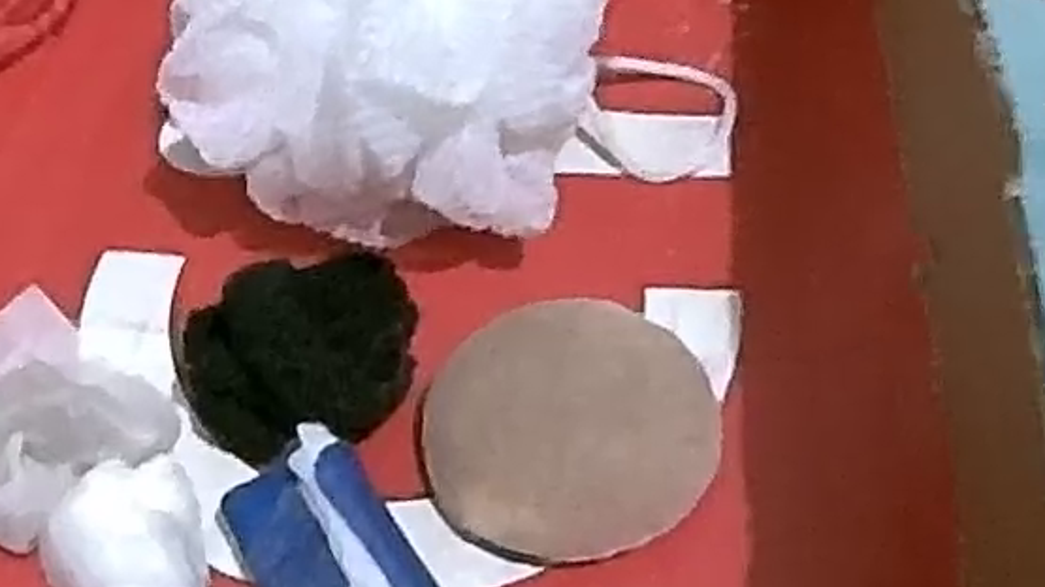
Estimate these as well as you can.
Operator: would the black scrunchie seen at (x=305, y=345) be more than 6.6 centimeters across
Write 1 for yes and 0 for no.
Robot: 0
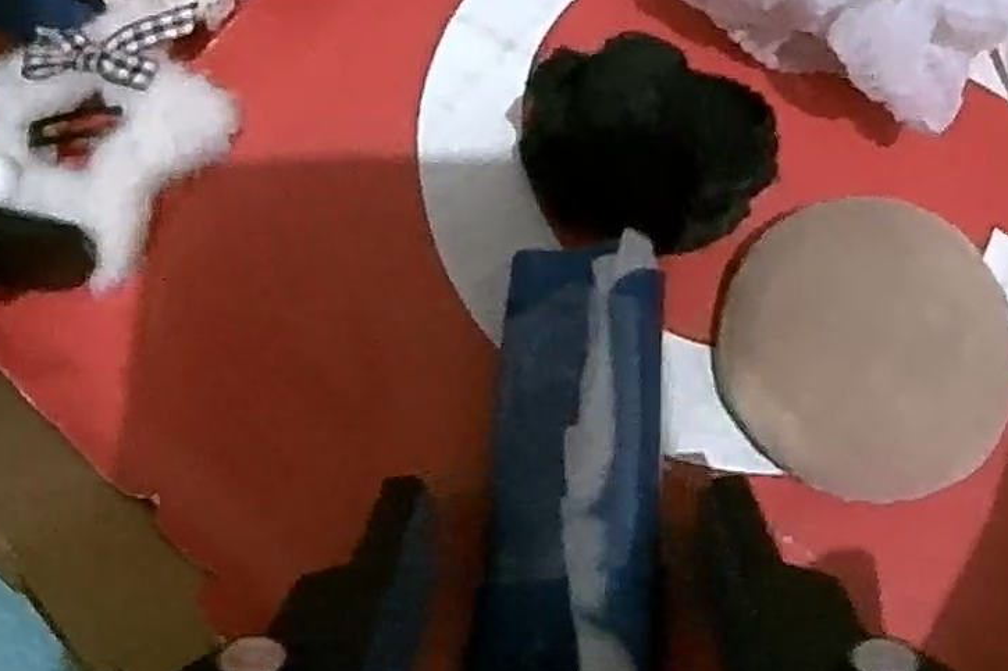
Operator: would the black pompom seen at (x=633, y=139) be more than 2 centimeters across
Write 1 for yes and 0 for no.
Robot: 1
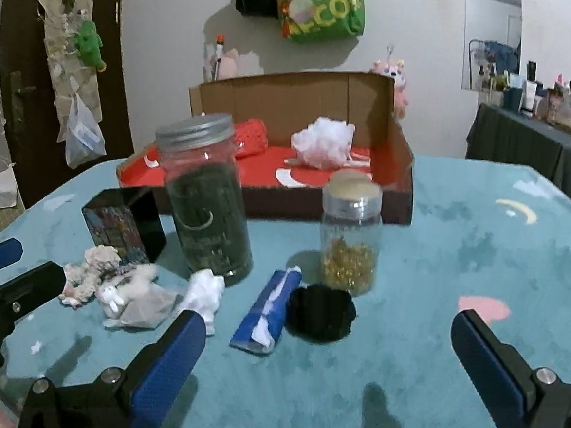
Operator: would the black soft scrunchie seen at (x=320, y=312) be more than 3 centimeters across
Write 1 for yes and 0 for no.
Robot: 1
